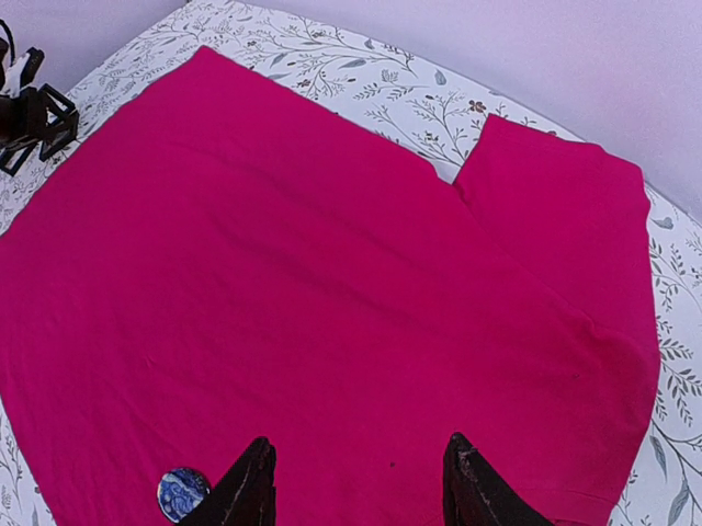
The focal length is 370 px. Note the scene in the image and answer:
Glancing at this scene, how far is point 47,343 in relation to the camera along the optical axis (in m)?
0.273

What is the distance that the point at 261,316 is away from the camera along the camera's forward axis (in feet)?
0.868

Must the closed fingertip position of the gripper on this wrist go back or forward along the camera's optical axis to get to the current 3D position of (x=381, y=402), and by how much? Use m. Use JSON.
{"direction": "forward", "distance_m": 0.136}

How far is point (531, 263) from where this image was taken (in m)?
0.257

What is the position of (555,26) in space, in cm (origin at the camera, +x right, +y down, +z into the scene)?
(18.4, -21.2, 25.8)

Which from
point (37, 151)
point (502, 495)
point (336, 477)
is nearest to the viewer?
point (502, 495)

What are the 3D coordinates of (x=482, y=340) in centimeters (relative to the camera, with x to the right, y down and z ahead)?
(8.7, 5.3, 23.8)

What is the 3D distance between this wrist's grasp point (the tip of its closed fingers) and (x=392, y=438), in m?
0.140

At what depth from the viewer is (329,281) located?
10.65 inches

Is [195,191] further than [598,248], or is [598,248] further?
[195,191]

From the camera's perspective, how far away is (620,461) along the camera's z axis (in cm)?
18.2

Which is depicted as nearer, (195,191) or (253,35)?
(195,191)

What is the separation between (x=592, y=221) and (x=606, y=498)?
212 millimetres

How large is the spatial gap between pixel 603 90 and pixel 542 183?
0.118 meters

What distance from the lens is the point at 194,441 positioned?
0.228 meters

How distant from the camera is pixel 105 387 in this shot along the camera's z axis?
25.0cm

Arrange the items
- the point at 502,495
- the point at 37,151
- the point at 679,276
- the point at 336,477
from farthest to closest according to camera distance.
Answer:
1. the point at 37,151
2. the point at 679,276
3. the point at 336,477
4. the point at 502,495

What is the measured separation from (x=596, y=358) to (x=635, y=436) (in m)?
0.066

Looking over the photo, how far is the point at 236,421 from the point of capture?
0.232 meters

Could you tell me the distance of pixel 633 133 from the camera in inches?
10.74

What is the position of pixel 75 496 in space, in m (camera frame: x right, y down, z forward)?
(-0.231, 0.196, 0.208)

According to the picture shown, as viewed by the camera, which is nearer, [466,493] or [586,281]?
[466,493]

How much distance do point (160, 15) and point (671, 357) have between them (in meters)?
0.937

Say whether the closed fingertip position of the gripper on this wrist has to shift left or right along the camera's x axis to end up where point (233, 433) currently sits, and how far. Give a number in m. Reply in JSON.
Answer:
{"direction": "left", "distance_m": 0.083}

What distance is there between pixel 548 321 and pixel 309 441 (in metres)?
0.182

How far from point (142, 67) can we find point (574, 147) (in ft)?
1.940

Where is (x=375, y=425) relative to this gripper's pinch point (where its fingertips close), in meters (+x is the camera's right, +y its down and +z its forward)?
(0.013, 0.053, 0.130)
